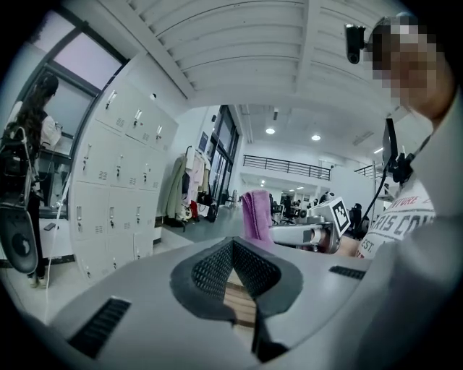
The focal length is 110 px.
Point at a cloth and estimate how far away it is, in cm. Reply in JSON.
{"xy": [256, 215], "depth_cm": 15.8}
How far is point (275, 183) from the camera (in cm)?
599.1
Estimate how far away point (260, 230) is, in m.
0.15
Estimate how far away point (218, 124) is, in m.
4.06
